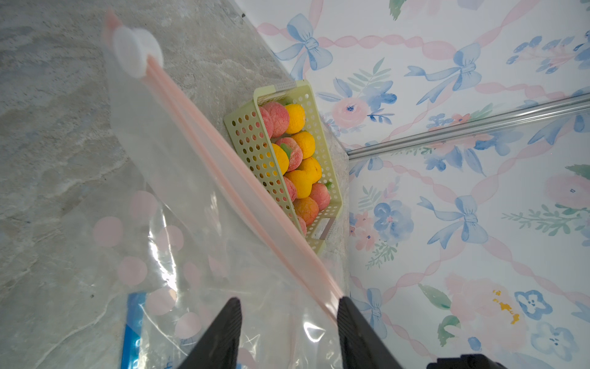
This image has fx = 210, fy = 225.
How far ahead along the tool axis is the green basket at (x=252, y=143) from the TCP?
Roughly 10.3 in.

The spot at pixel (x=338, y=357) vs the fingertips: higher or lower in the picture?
In the picture, the spot at pixel (x=338, y=357) appears lower than the fingertips.

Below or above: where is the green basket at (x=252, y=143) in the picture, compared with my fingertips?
In the picture, the green basket at (x=252, y=143) is above the fingertips.

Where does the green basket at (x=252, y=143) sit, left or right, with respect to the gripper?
My answer: left.

